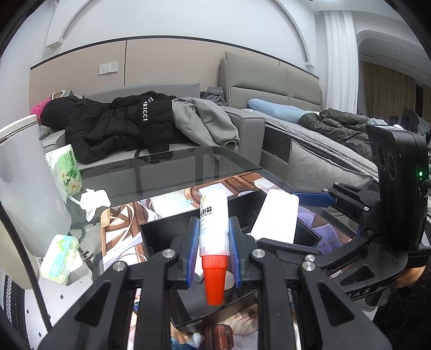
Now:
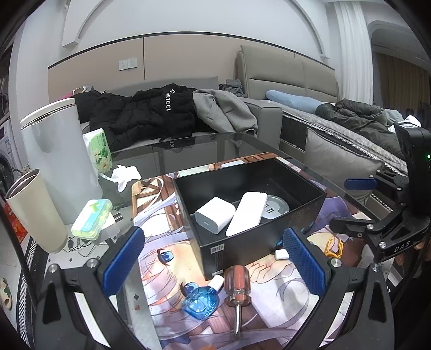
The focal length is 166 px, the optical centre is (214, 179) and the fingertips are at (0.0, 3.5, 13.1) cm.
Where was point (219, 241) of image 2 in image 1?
[195, 318]
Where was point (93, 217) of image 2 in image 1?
[60, 258]
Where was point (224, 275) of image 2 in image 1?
[204, 333]
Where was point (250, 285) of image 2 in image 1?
[232, 340]
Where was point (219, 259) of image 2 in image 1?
[197, 325]
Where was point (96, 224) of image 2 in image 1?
[63, 267]
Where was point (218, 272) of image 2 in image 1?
[197, 331]
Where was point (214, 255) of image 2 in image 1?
[191, 326]
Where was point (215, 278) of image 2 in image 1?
[195, 335]
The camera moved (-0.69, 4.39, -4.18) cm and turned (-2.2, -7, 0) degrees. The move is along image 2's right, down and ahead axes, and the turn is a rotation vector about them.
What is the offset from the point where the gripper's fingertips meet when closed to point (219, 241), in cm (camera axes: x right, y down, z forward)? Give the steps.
Match in image 1: (195, 318)
Lens distortion: too large to triangulate
Depth ≈ 13.2 cm
Right of the camera ≈ 0.4 cm
Down from the camera ≈ 5.2 cm
From the fingertips = (right, down, depth) − fingertips = (0.4, 5.2, 13.2) − (0.0, 3.5, 13.1) = (0.4, 1.7, 0.1) cm
Between the fingers? maybe
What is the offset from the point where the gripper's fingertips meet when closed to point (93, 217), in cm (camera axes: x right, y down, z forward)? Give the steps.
Match in image 1: (60, 258)
Lens distortion: too large to triangulate
Depth ≈ 19.7 cm
Right of the camera ≈ -18.2 cm
Down from the camera ≈ 5.8 cm
From the fingertips = (right, down, depth) − fingertips = (-18.2, 5.8, 19.7) − (0.0, 3.5, 13.1) = (-18.2, 2.3, 6.6) cm
Between the fingers? no
